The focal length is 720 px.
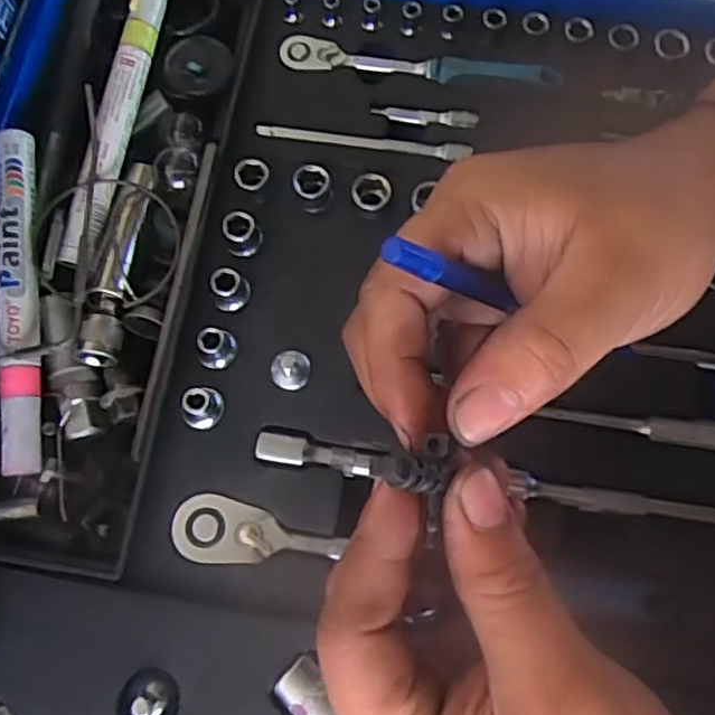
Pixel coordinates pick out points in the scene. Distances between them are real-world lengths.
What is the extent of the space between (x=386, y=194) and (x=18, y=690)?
237mm

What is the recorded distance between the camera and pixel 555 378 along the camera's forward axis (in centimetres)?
18.5

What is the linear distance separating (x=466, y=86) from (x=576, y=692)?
26.0cm

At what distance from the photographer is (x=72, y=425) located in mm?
293

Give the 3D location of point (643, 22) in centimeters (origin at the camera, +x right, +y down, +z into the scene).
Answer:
(13.4, -15.6, 33.3)

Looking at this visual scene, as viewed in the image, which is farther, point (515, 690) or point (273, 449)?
point (273, 449)

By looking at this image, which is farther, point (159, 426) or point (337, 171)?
point (337, 171)

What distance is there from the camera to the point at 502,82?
1.086 ft

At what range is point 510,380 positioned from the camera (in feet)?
0.610

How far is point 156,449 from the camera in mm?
289

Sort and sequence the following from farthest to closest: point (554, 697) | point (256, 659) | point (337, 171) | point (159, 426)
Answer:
1. point (337, 171)
2. point (159, 426)
3. point (256, 659)
4. point (554, 697)

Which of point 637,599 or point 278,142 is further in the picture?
point 278,142

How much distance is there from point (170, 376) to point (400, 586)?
0.495 feet

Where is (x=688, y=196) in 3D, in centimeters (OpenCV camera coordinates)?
(9.5, -4.6, 20.5)

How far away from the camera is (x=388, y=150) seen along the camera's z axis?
0.328 m

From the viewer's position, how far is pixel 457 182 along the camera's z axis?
0.672 feet

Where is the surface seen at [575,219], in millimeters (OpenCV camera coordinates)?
(59, -37, 194)

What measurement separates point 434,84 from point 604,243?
0.176 meters

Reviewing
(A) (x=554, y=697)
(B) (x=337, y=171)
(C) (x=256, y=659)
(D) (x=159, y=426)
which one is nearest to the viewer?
(A) (x=554, y=697)

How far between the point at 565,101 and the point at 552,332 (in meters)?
0.189

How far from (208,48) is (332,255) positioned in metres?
0.116

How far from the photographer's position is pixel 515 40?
334mm

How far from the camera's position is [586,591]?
0.271 m
